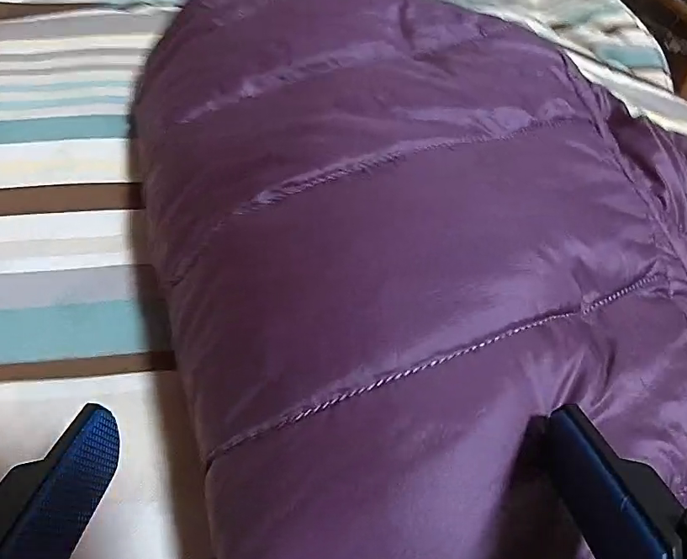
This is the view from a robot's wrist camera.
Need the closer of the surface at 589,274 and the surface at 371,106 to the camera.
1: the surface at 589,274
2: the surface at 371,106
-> 1
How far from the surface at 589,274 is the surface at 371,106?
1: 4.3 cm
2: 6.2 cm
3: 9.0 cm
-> 3
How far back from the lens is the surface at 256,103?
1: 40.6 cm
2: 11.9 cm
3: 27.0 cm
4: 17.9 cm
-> 4
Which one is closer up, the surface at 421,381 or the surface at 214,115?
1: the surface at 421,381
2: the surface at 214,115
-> 1
